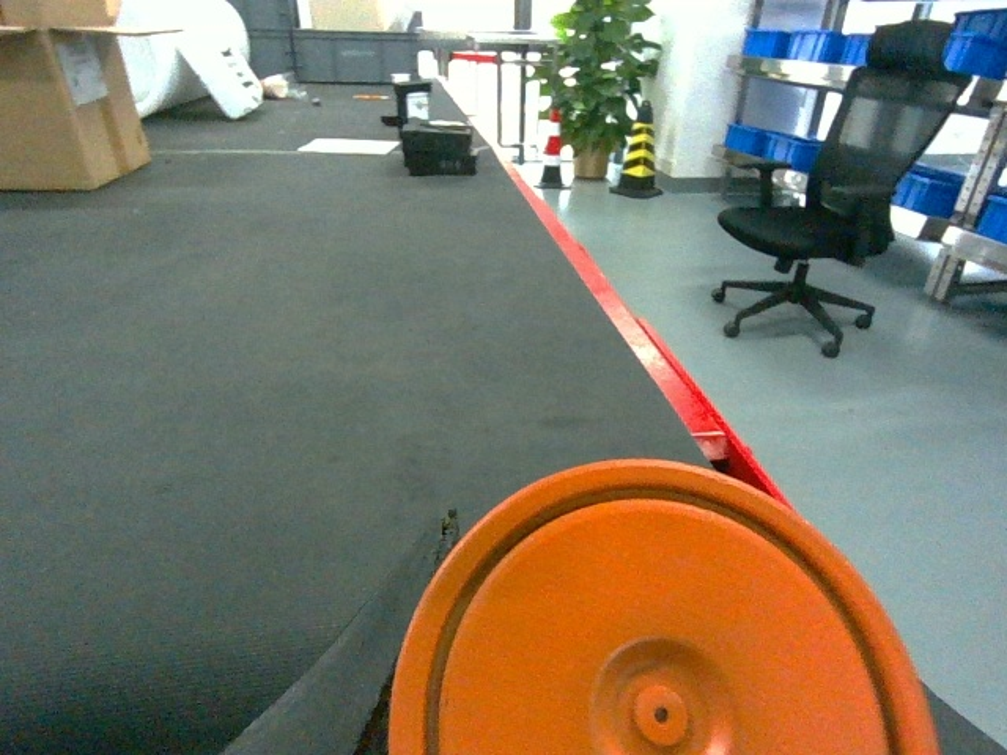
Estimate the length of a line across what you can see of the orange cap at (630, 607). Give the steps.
Real size ≈ 5.2 cm
Edge pixels: (417, 607), (881, 607)
Apparent size = 881 - 417 = 464 px
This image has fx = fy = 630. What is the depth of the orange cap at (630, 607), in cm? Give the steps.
Depth = focal length * real size / apparent size = 630 * 5.2 / 464 = 7.1 cm
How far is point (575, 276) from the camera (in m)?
0.835
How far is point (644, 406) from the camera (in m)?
0.561
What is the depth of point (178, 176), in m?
1.239
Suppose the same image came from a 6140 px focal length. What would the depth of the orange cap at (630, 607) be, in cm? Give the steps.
Depth = focal length * real size / apparent size = 6140 * 5.2 / 464 = 68.8 cm
